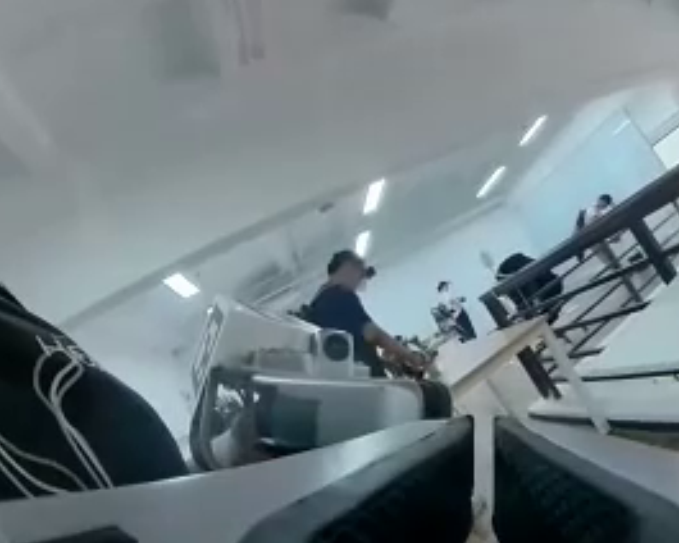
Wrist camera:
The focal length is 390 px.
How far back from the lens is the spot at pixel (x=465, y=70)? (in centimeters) The spot at pixel (x=465, y=70) sits about 367.5 centimeters away.
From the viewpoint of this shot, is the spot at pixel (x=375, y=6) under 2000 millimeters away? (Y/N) N
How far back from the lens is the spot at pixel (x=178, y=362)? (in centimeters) It's 819.0 centimeters away.
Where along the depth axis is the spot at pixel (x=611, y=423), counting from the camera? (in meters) That's 1.821 meters.
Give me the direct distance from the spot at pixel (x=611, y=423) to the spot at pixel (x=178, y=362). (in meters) 8.047 meters or so.
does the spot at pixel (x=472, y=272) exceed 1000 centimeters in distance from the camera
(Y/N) N
